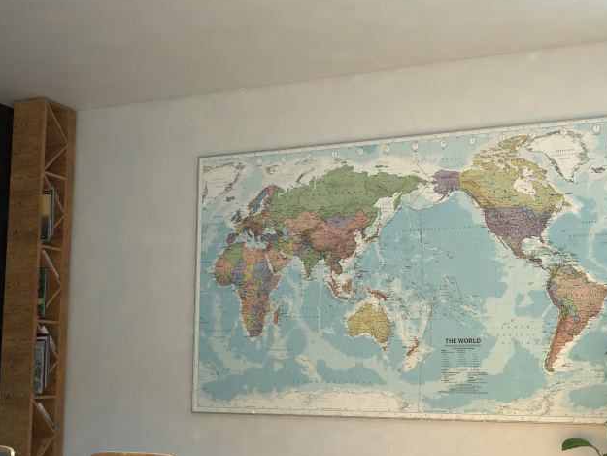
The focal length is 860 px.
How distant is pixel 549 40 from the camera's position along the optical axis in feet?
19.4

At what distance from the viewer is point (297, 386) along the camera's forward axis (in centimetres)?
641

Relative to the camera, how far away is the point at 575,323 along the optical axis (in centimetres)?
567

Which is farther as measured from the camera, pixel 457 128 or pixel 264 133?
pixel 264 133

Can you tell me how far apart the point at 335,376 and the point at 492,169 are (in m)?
1.88

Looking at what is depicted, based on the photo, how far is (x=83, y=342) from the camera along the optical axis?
23.9 ft

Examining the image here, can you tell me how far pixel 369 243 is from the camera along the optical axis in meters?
6.35

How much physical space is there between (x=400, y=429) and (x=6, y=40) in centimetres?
387

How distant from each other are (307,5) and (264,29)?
0.49 m

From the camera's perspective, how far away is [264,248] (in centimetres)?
670

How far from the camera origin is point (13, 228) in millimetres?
7191

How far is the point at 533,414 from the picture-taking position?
568 cm

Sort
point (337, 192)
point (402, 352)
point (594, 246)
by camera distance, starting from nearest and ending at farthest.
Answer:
point (594, 246) → point (402, 352) → point (337, 192)

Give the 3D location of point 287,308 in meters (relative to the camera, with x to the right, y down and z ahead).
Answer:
(-0.12, 0.62, 6.54)

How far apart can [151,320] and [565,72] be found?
146 inches

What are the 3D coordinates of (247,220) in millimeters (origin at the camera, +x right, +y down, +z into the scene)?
(-442, -59, 6801)

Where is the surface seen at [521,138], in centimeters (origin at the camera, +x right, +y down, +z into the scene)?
(152, -62, 601)

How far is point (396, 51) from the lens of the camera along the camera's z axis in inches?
242

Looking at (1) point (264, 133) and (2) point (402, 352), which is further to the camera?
(1) point (264, 133)

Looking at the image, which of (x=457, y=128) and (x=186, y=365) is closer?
(x=457, y=128)

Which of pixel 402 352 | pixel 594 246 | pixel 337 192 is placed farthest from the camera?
pixel 337 192

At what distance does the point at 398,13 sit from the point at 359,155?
129cm

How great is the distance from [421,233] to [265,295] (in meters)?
1.31
